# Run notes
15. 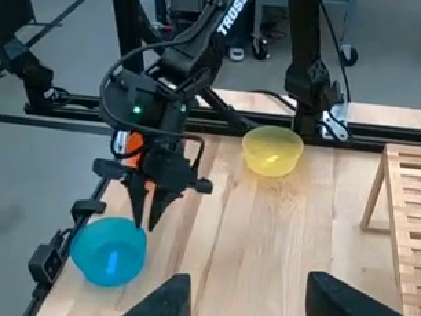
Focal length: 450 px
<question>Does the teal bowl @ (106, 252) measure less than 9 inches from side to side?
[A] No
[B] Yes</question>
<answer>B</answer>
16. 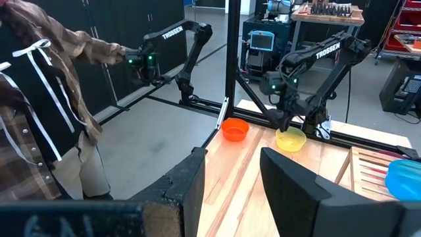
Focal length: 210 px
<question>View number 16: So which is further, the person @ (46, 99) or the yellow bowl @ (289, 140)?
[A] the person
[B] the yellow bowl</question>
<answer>B</answer>
